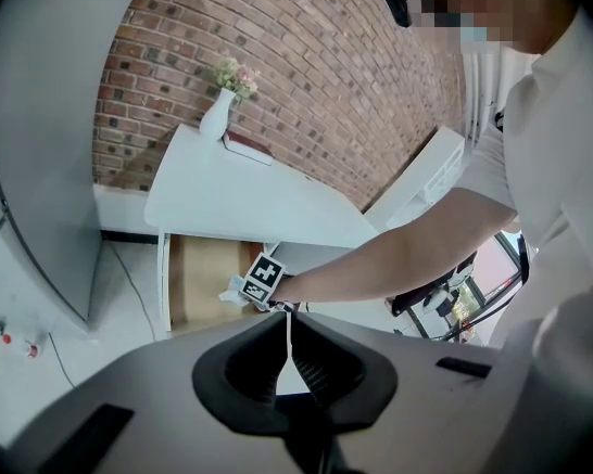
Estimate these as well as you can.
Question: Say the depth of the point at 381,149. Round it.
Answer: 115cm

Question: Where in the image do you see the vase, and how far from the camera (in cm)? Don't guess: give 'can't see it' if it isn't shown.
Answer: 216,119, 50cm

